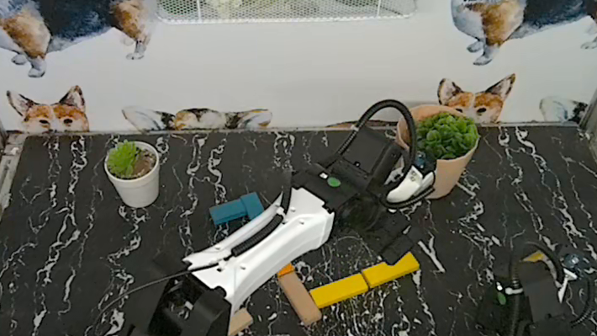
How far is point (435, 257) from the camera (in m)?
1.053
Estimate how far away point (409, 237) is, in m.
0.871
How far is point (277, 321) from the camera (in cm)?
98.7
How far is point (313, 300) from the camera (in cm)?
98.8
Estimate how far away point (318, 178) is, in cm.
72.9
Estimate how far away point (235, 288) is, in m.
0.591
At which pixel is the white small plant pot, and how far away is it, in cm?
(134, 169), 106.7 cm
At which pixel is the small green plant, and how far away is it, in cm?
(123, 156), 105.3 cm
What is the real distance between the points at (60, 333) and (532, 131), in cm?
94.9
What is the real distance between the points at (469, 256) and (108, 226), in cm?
62.5
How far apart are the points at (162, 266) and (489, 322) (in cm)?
47.1
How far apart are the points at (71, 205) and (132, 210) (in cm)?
11.4
